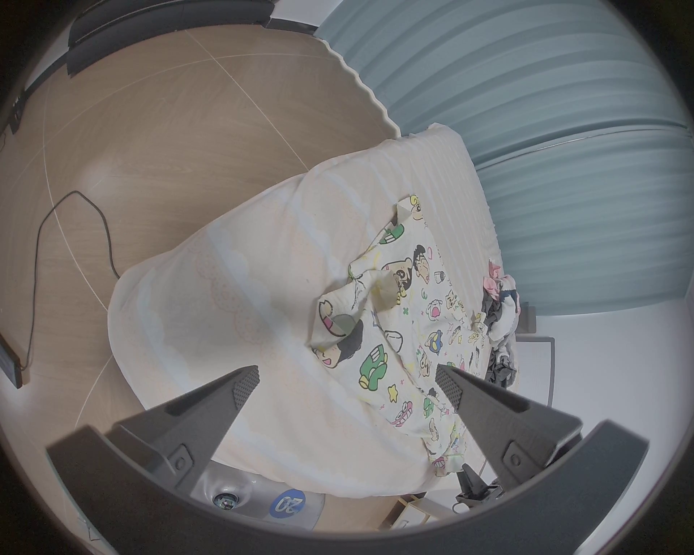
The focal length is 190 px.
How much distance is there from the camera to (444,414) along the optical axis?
305mm

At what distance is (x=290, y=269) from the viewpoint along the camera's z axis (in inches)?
6.10

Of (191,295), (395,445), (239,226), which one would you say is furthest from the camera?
(395,445)

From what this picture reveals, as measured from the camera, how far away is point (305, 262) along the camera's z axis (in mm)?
164

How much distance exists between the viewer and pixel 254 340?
0.13 metres

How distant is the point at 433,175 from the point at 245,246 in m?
0.46

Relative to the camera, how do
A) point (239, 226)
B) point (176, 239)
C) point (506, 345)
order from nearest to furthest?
point (239, 226)
point (176, 239)
point (506, 345)

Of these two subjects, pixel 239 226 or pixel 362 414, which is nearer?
pixel 239 226

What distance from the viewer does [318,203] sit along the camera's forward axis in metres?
0.19

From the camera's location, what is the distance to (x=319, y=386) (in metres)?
0.15

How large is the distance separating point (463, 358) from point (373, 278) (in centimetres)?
37.2

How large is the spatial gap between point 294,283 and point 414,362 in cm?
16.6

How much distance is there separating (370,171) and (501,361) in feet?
3.12

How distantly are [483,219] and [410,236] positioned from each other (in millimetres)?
825

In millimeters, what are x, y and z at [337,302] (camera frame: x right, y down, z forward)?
(-8, 22, 165)

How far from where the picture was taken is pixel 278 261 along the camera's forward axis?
150mm

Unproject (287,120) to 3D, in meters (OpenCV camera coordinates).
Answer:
(-0.250, -0.660, 0.628)

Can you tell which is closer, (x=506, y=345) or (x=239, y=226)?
(x=239, y=226)

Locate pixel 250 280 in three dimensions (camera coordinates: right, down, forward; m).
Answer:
(-0.073, 0.002, 0.134)

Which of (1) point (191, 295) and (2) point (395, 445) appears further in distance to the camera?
(2) point (395, 445)

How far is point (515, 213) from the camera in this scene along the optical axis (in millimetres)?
1099

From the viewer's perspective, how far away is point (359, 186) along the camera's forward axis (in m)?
0.23

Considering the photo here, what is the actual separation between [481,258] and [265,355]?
0.76 m
